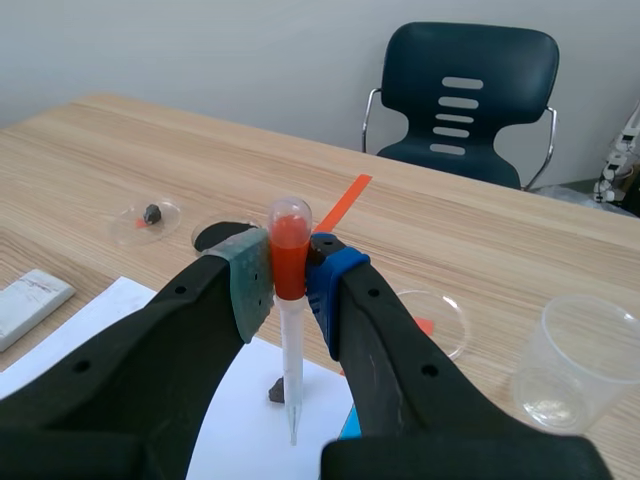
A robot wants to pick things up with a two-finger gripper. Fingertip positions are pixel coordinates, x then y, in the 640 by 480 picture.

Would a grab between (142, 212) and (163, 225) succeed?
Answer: Yes

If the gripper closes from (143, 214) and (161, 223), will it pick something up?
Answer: Yes

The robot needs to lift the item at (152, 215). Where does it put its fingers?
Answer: [[141, 211], [166, 224]]

